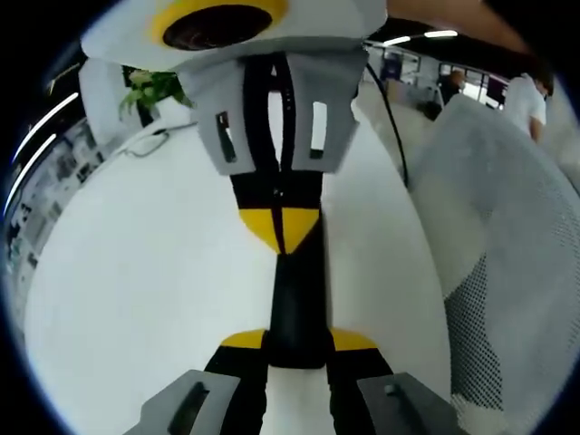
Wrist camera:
What's the distance to the point at (x=188, y=205) from the camera position?
A) 13.6 inches
B) 8.4 inches
C) 5.2 inches
D) 3.2 inches
B) 8.4 inches
What's the distance to the point at (x=342, y=207) from the camera position?
A) 7.7 inches
B) 4.4 inches
A) 7.7 inches
What's the distance to the point at (x=279, y=331) from the camera position?
A) 2.2 inches
B) 6.2 inches
C) 4.4 inches
D) 3.1 inches
C) 4.4 inches
